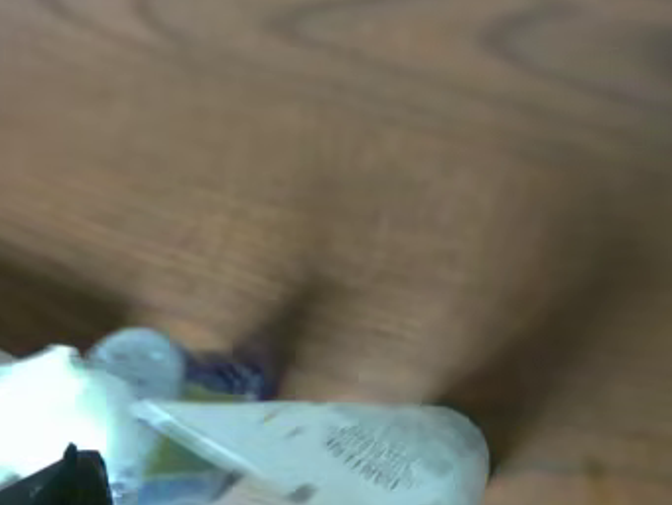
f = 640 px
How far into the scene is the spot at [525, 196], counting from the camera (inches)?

13.1 in

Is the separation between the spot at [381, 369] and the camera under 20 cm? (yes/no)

no

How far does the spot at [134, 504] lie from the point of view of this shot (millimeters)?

260 mm

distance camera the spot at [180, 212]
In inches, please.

15.5 in

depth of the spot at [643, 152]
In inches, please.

12.6 in

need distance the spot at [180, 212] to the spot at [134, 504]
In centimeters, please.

18.2 cm

